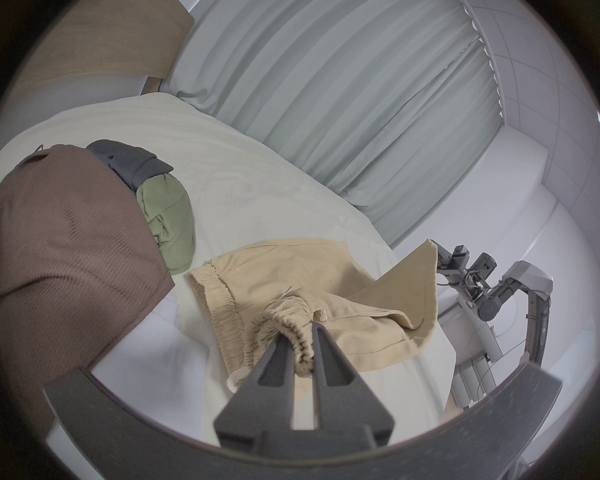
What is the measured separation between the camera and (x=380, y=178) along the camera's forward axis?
51.60 inches

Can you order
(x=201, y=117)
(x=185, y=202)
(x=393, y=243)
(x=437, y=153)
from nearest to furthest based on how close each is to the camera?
1. (x=185, y=202)
2. (x=201, y=117)
3. (x=437, y=153)
4. (x=393, y=243)

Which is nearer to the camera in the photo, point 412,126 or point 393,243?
point 412,126

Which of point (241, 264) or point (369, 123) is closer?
point (241, 264)

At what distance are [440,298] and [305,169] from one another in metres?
2.401

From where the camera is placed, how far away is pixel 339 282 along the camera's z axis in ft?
1.101

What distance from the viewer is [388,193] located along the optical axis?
1459 mm

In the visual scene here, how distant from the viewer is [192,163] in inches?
12.08

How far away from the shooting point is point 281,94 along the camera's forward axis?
0.764m

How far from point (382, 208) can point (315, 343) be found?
180.6 centimetres

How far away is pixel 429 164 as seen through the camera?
126.9cm

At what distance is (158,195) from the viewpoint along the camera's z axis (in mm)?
154

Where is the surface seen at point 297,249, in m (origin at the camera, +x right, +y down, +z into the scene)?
(-0.004, 0.018, 0.319)

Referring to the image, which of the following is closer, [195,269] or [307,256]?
[195,269]

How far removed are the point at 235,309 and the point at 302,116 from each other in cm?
114.2

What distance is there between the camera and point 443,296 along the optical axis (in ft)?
5.634

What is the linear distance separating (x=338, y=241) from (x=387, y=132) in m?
1.094

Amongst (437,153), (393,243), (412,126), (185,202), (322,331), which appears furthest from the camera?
(393,243)

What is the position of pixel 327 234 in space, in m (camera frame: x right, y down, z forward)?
(0.087, -0.018, 0.516)

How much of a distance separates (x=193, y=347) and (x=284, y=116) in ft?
3.860

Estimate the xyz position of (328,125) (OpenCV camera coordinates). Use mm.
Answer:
(195, -786, 954)

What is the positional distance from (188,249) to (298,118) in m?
1.083

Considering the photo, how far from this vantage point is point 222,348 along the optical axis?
12.9 centimetres
